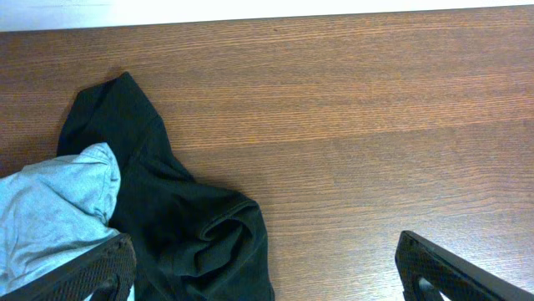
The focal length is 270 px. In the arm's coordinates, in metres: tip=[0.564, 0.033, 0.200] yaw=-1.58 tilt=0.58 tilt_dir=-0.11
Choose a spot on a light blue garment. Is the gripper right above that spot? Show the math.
Light blue garment: at (58, 196)
Going straight down, the gripper lands at: (255, 205)
Error right in the picture ~ -0.177 m
Error up in the picture ~ 0.010 m
Picture right, in the arm's axes = (cos(yaw), sin(yaw)) = (cos(-1.58), sin(-1.58)) = (-0.009, -1.000)
Picture up, in the arm's axes = (-sin(yaw), cos(yaw)) = (1.000, -0.009)
Move = error right * picture right + error up * picture up = -0.177 * (-0.009, -1.000) + 0.010 * (1.000, -0.009) = (0.012, 0.177) m
Goal = tip + move = (0.564, 0.033) + (0.012, 0.177) = (0.576, 0.210) m
Distance to move = sqrt(0.012**2 + 0.177**2) = 0.177 m
Lined up (within 0.02 m)? 0.177 >= 0.02, so no
